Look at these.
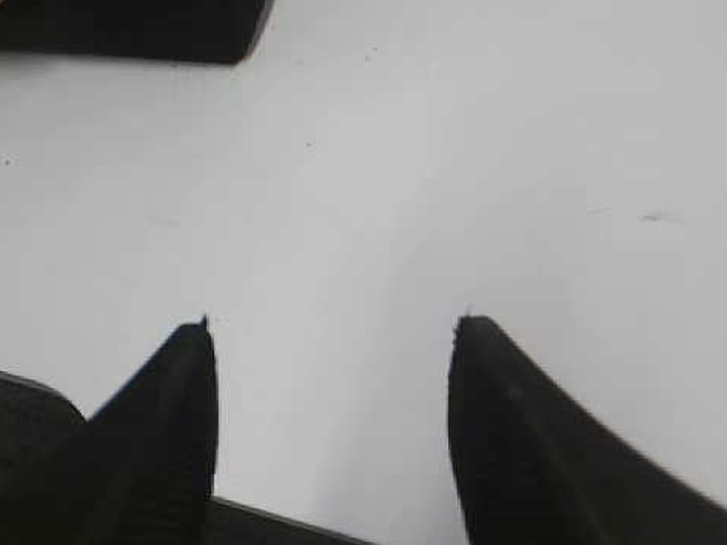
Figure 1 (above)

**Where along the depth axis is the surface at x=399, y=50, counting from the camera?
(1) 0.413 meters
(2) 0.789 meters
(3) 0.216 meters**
1

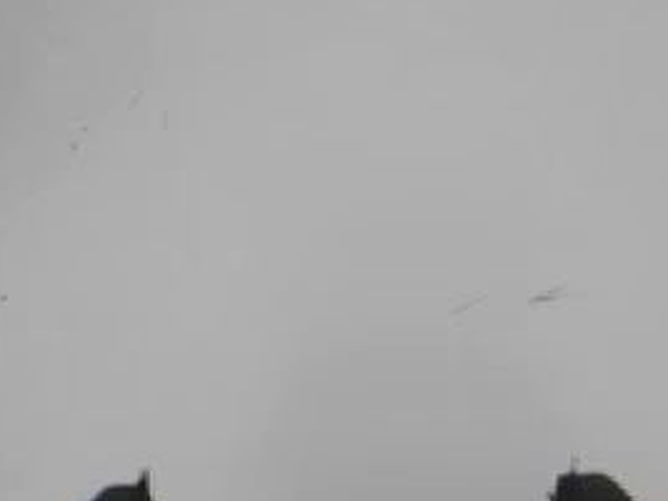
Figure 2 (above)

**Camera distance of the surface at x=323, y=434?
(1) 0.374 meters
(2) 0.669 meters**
1

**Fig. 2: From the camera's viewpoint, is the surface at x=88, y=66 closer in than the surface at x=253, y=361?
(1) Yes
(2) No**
2

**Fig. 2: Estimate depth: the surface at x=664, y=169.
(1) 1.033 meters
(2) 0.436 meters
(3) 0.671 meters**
2

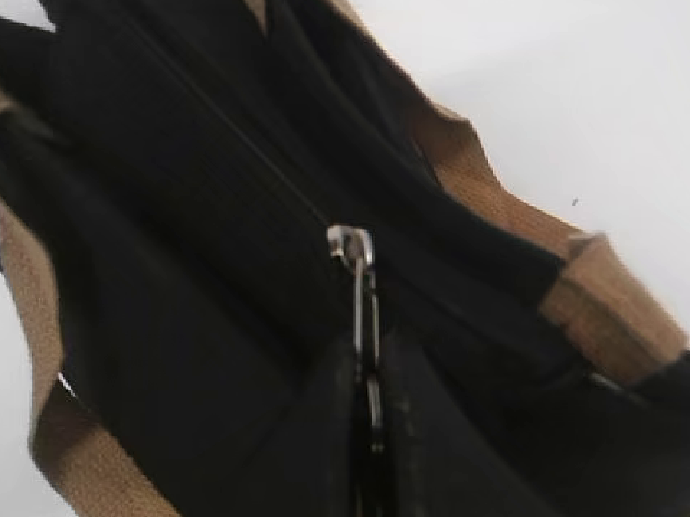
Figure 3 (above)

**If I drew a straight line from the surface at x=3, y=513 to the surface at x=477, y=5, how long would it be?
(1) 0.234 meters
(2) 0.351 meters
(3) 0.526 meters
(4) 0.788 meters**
2

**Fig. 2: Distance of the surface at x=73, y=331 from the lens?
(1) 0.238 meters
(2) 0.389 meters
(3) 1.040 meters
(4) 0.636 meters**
2

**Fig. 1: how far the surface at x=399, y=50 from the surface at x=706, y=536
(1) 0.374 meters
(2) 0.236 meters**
1

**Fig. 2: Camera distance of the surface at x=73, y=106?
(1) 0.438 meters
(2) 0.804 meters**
1

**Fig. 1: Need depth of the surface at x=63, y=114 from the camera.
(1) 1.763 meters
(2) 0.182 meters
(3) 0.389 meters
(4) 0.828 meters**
3

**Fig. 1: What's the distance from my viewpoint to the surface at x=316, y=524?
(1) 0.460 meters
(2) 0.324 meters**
2

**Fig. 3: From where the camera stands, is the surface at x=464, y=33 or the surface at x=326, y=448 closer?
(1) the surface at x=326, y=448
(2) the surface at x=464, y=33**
1

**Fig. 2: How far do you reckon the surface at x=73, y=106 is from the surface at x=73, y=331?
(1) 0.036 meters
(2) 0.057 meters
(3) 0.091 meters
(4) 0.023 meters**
3

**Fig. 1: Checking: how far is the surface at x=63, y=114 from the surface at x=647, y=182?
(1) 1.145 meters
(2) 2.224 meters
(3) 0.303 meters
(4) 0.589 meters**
3

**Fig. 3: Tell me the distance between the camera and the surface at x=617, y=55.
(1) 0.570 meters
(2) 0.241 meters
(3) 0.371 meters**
3

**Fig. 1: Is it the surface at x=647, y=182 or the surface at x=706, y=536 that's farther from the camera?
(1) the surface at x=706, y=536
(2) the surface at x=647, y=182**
2

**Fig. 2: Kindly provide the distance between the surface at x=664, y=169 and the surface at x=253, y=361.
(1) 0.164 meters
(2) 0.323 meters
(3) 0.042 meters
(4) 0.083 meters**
1

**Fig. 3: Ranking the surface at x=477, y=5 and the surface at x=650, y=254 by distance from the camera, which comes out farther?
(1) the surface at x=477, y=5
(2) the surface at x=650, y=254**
1

